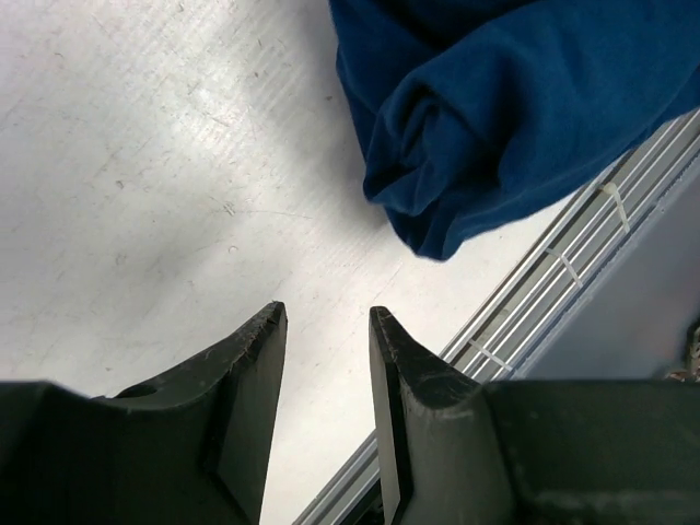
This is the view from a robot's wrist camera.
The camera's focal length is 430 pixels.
Which is closest to the camera between the spot at pixel column 244, row 431 and the spot at pixel column 415, row 268? Answer: the spot at pixel column 244, row 431
Please compare the spot at pixel column 113, row 147 and the spot at pixel column 569, row 31 and say which is nearer to the camera. Answer: the spot at pixel column 569, row 31
How far is the spot at pixel column 652, row 247 away from the spot at pixel column 146, row 172? Answer: 47.2cm
